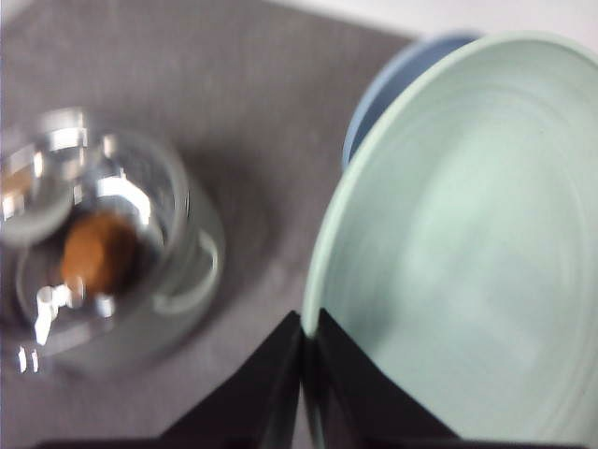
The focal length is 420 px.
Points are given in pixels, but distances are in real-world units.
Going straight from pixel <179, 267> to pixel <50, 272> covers 20.2 centimeters.
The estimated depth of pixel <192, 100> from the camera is 61.1 centimeters.
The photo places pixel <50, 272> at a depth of 46.5 centimeters.
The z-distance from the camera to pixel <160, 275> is 34.4 centimeters.
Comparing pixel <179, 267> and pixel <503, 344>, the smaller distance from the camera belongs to pixel <503, 344>.
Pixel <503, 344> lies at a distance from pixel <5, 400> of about 49.6 centimeters.
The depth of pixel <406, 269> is 15.8 centimeters.
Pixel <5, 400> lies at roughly 44.1 centimeters from the camera.
